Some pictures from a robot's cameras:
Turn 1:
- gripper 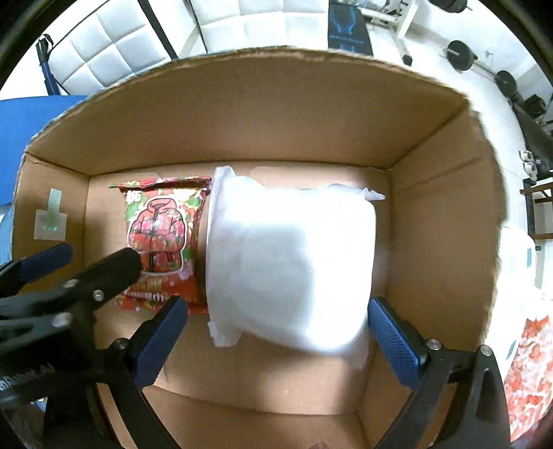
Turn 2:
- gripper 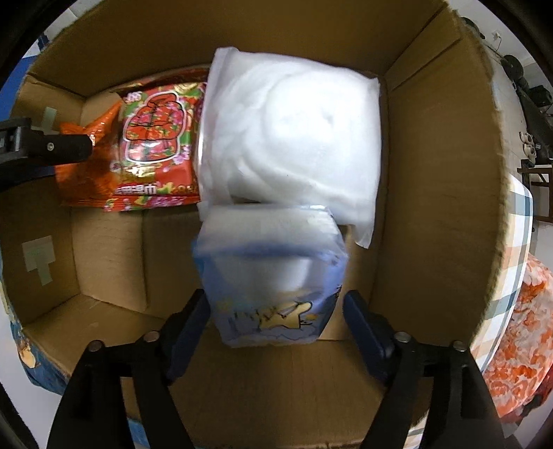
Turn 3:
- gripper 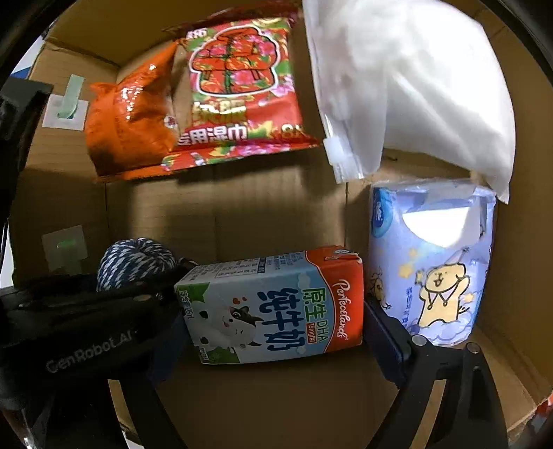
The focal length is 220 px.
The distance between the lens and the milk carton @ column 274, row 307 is 3.3 in.
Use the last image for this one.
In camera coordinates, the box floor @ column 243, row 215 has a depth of 4.6 in.
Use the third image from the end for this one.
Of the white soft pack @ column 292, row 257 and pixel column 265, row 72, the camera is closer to pixel column 265, row 72.
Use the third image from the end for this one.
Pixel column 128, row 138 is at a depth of 3.9 in.
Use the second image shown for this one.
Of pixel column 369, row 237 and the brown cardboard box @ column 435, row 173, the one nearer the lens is the brown cardboard box @ column 435, row 173.
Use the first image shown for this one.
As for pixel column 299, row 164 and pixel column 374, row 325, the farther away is pixel column 299, row 164.
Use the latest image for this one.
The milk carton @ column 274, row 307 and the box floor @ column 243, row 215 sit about 2.1 in from each other.
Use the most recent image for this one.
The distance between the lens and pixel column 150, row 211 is 5.1 in.
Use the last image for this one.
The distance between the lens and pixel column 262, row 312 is 3.4 in.
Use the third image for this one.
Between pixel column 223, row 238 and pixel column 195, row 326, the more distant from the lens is pixel column 223, row 238.
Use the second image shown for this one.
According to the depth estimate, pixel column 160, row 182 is 5.1 in from the camera.
